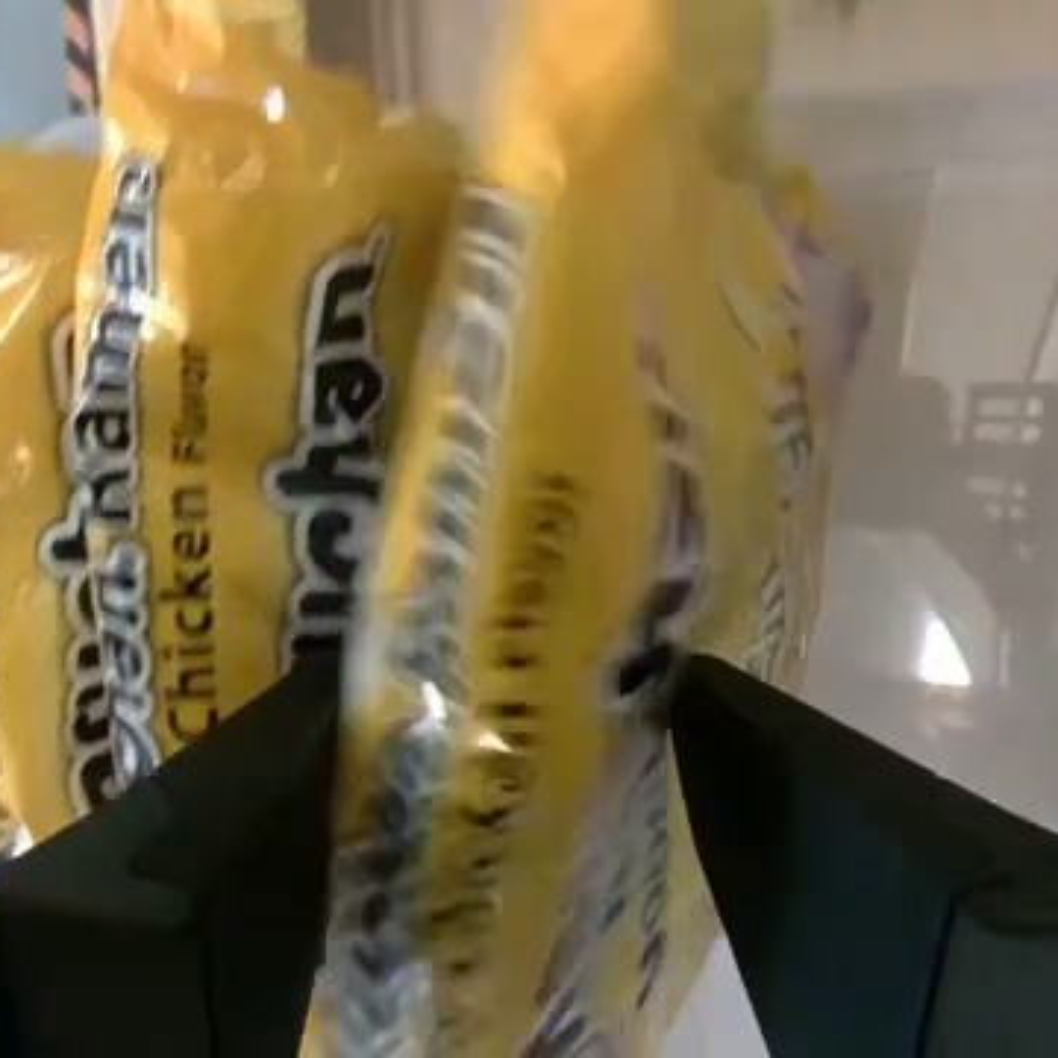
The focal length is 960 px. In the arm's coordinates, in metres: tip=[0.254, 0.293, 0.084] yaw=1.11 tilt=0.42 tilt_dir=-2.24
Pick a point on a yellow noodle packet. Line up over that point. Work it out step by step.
Yellow noodle packet: pixel (580, 530)
Where the gripper would land: (526, 703)
Error right in the image ≈ 0.010 m
Error up in the image ≈ 0.025 m
Image right, in the arm's axes = (cos(yaw), sin(yaw)) = (cos(1.11), sin(1.11)) = (0.445, 0.896)
Image up, in the arm's axes = (-sin(yaw), cos(yaw)) = (-0.896, 0.445)
Move = error right × image right + error up × image up = 0.010 × (0.445, 0.896) + 0.025 × (-0.896, 0.445) = (-0.018, 0.020) m
Target = tip + move = (0.254, 0.293) + (-0.018, 0.020) = (0.236, 0.313) m
Length of the move = √((-0.018)² + 0.020²) = 0.027 m
Lined up before the move (within 0.02 m)? 0.027 ≥ 0.02, so no
